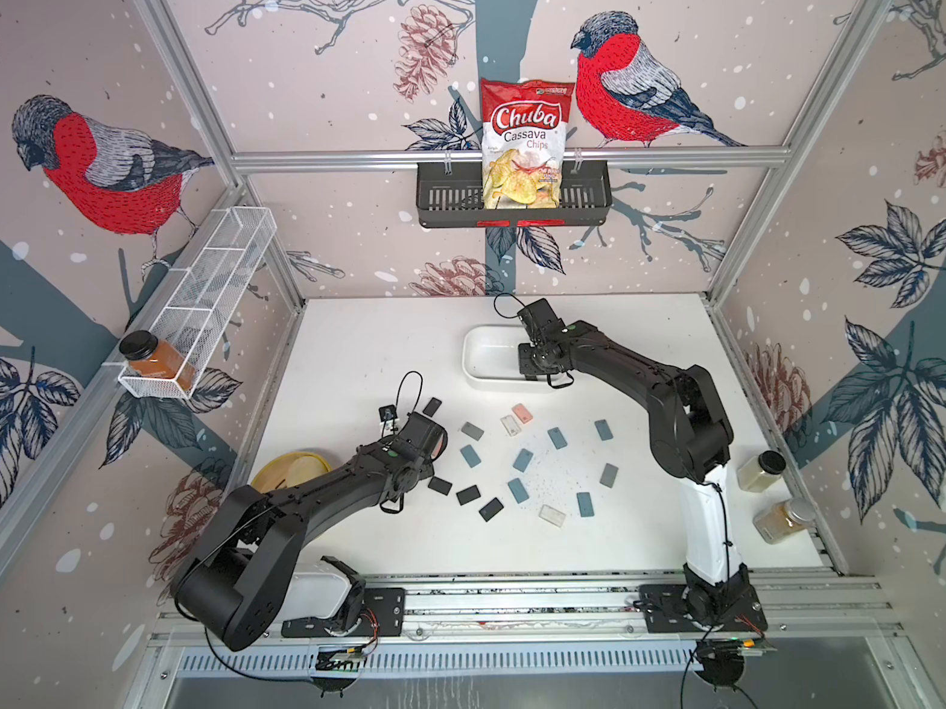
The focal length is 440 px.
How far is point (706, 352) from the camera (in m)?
1.110
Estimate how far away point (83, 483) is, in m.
0.625
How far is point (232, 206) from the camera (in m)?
0.925
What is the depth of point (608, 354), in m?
0.670
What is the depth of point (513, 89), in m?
0.856
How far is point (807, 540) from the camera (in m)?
0.822
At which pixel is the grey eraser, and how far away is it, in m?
(472, 431), 0.969 m
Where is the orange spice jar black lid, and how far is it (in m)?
(148, 356), 0.607 m
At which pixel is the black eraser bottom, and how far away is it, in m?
(488, 510), 0.856 m
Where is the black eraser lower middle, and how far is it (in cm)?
(464, 497), 87.3 cm
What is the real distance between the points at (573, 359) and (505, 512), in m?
0.354
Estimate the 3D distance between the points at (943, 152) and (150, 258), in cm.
126.7
